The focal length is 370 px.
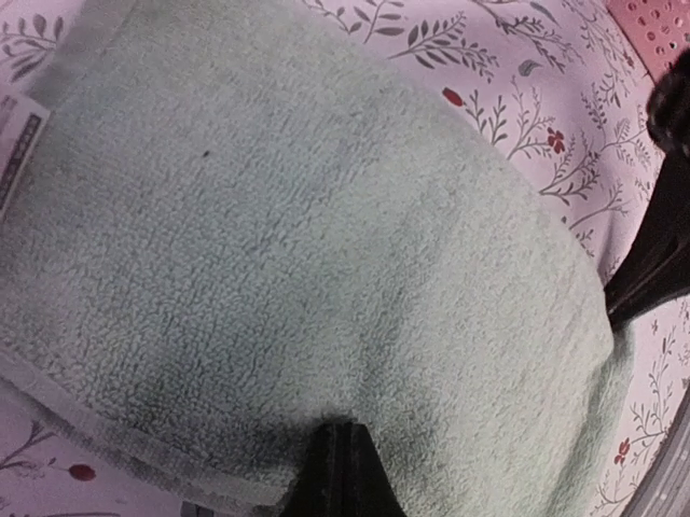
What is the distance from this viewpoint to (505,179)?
0.398ft

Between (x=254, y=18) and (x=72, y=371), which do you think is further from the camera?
(x=254, y=18)

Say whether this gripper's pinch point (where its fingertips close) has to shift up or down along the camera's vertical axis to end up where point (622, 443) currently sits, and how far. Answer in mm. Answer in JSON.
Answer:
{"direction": "down", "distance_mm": 60}

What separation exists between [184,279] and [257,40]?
2.92 inches

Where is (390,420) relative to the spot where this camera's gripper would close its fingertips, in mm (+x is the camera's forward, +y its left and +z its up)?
(0, -13, 6)

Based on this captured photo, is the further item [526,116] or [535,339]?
[526,116]

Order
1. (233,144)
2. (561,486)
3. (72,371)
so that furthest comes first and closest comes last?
(561,486) → (233,144) → (72,371)

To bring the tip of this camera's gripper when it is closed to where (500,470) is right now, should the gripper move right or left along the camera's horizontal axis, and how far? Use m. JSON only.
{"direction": "right", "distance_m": 0.057}

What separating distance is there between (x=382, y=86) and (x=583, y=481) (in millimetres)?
184

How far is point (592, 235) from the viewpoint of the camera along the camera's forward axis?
0.150 m

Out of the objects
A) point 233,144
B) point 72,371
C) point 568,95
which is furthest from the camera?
point 568,95

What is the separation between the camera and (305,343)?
9.0cm

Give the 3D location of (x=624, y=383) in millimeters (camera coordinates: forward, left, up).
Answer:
(131, -134, -62)

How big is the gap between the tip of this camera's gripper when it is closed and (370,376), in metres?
0.020

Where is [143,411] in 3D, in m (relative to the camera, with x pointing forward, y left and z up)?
(0.075, 0.048, -0.038)

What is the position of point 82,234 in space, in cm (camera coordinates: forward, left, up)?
(7.6, 6.4, 0.5)

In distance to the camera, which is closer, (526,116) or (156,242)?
(156,242)

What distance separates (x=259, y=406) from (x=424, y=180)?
0.261ft

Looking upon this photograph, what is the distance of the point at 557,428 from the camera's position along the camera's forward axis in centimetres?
11.9

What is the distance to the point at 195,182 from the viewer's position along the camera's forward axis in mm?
87

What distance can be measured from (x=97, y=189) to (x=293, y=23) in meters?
0.079

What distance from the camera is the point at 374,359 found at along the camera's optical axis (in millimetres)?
95

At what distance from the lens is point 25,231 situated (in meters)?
0.069

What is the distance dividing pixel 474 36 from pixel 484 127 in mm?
49

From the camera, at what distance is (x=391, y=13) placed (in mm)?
123

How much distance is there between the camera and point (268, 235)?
92mm

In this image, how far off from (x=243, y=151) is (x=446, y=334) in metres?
0.078
